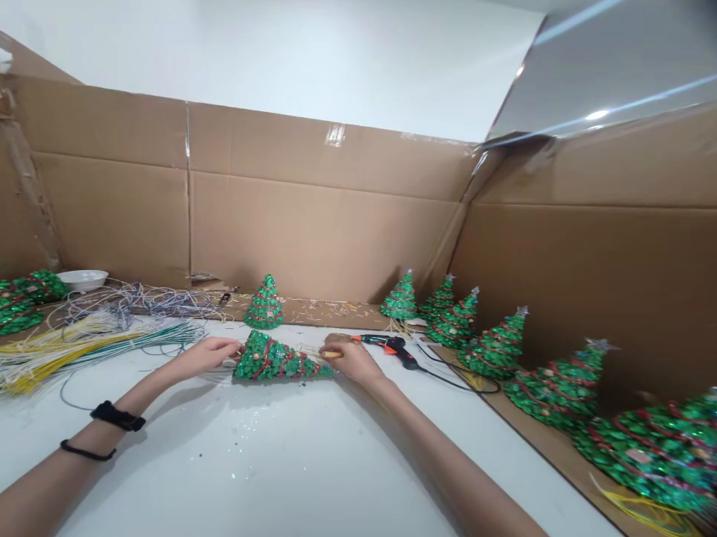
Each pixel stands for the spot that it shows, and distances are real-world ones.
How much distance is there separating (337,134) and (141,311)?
2.389 ft

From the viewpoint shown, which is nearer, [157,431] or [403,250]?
[157,431]

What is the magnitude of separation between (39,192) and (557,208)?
3.777ft

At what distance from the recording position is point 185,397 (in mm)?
303

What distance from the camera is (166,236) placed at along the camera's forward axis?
1.743 ft

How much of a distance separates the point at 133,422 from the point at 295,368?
22.5 centimetres

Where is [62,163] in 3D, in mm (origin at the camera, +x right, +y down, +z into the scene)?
(-656, -319, 373)

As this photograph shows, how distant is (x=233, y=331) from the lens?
48.2 centimetres

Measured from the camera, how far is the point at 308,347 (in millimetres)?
508

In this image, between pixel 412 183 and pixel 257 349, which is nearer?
pixel 257 349

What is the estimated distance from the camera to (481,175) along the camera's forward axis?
724 millimetres

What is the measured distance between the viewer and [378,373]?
0.390 metres

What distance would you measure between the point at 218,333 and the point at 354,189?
57.2cm

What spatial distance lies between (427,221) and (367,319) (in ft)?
1.339

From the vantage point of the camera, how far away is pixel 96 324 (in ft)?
1.157

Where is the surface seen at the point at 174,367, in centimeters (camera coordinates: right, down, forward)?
(-22.0, 16.2, 23.9)

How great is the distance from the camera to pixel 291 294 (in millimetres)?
749

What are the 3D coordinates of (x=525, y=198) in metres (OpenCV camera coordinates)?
(0.339, -0.201, 0.633)

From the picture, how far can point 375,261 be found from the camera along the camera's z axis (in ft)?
2.546

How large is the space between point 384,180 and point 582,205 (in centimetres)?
37.8
